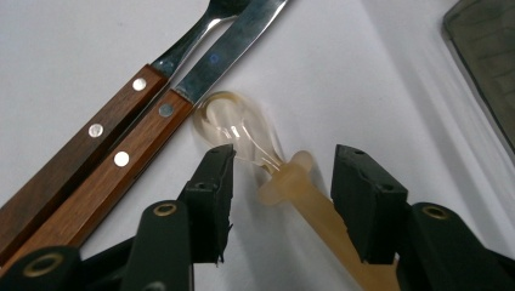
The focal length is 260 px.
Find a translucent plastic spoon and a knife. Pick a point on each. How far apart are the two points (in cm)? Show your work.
Translucent plastic spoon: at (230, 123), depth ≈ 11.9 cm
Knife: at (91, 200), depth ≈ 10.0 cm
Offset in the image plane ≈ 6.0 cm
Depth offset = 11.9 − 10.0 = 1.9 cm
Straight-line distance = √(offset in the image plane² + depth offset²) = √(6.0² + 1.9²) = 6.3 cm
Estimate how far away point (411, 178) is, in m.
0.12
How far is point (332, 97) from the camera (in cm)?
12.6
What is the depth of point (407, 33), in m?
0.14
